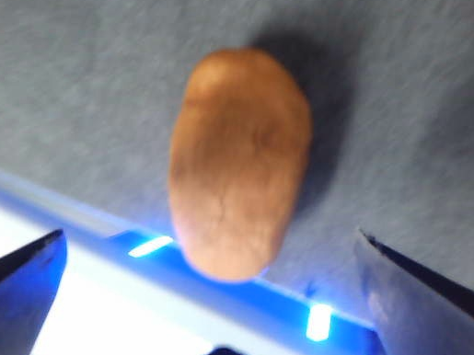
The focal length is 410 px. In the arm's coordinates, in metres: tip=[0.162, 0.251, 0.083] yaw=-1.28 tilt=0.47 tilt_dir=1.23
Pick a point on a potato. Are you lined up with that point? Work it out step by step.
Potato: pixel (240, 164)
Going straight down, the gripper lands at: (242, 223)
Gap right in the image ≈ -0.002 m
Gap up in the image ≈ 0.022 m
Image right, in the arm's axes = (cos(yaw), sin(yaw)) = (cos(-1.28), sin(-1.28)) = (0.287, -0.958)
Image up, in the arm's axes = (-sin(yaw), cos(yaw)) = (0.958, 0.287)
Move = gap right · image right + gap up · image up = -0.002 · (0.287, -0.958) + 0.022 · (0.958, 0.287) = (0.021, 0.008) m
Goal = tip + move = (0.162, 0.251) + (0.021, 0.008) = (0.183, 0.259) m
Distance to move = √(0.021² + 0.008²) = 0.022 m
Lined up (within 0.02 m)? 0.022 ≥ 0.02, so no
